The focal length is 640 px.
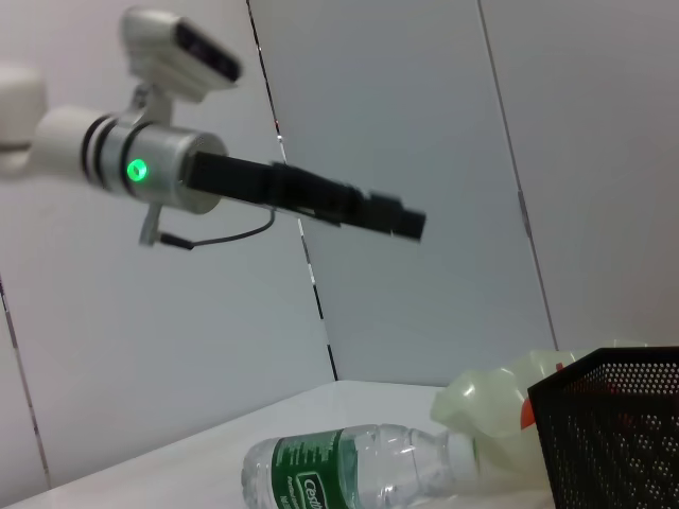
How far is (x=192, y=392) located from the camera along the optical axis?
2.849 ft

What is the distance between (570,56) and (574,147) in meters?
0.081

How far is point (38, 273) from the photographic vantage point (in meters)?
0.788

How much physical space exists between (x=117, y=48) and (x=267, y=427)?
53.5 cm

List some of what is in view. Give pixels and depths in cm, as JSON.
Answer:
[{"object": "pen holder", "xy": [615, 436], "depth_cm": 28.2}, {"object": "plate", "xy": [494, 408], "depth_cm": 55.4}, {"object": "bottle", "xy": [362, 472], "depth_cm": 46.3}]

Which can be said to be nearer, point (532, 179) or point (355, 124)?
point (532, 179)

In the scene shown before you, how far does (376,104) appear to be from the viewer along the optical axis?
793mm

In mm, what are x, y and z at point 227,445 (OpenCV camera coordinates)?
(-140, 224, 760)

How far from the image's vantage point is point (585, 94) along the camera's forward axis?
57.6 centimetres

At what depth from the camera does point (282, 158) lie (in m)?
0.974

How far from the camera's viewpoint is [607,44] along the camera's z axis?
1.809 feet

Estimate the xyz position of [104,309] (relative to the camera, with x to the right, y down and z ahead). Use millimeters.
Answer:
(-308, 68, 822)

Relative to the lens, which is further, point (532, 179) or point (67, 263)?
point (67, 263)

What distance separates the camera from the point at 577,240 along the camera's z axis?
612 mm

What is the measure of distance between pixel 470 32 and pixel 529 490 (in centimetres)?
44.4

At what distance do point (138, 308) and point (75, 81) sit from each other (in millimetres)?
302

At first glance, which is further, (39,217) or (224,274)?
(224,274)

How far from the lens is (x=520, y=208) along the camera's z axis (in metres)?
0.656
